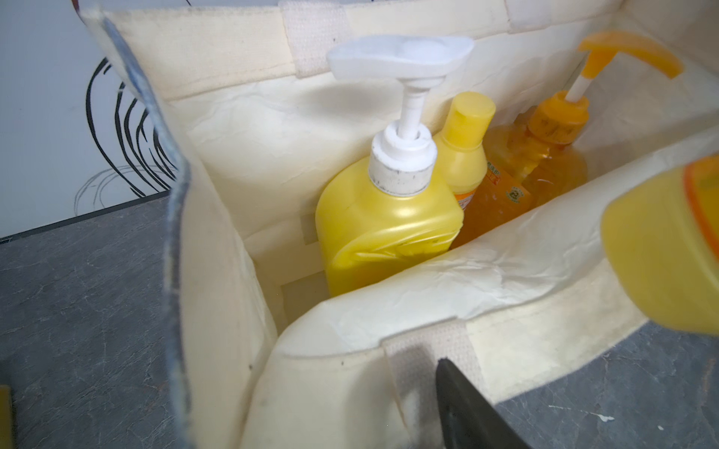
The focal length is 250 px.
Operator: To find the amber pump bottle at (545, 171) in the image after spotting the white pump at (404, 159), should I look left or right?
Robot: right
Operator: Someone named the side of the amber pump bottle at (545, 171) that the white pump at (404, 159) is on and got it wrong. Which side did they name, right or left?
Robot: right
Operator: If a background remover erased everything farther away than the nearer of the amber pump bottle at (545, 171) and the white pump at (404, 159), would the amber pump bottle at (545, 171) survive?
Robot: no
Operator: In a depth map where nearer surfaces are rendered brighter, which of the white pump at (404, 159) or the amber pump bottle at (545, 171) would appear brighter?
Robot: the white pump
